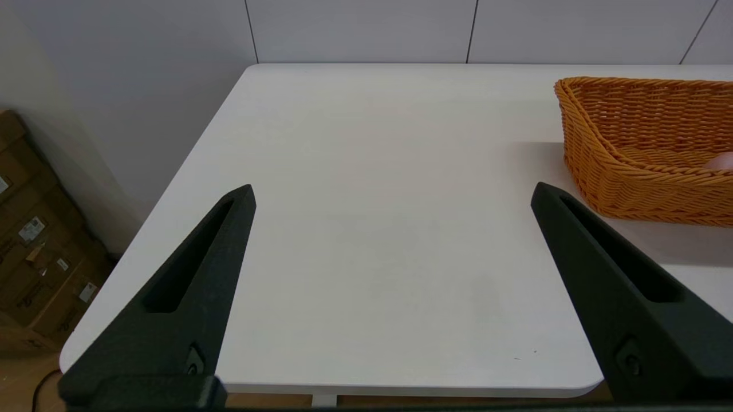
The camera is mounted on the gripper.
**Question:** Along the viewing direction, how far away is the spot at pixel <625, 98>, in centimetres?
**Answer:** Close to 44.2 centimetres.

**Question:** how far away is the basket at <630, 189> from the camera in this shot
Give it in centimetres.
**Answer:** The camera is 34.8 centimetres from the basket at <630, 189>.

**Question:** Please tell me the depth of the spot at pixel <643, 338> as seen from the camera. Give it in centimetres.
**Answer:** Looks like 7.4 centimetres.

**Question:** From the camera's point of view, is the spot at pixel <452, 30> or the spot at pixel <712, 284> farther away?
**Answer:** The more distant is the spot at pixel <452, 30>.

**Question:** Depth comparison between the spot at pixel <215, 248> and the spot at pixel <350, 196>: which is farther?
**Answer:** It's the spot at pixel <350, 196>.

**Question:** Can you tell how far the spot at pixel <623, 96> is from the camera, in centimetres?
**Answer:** About 44.1 centimetres from the camera.

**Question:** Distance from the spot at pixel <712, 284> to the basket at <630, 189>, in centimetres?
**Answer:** I'd say 10.8 centimetres.

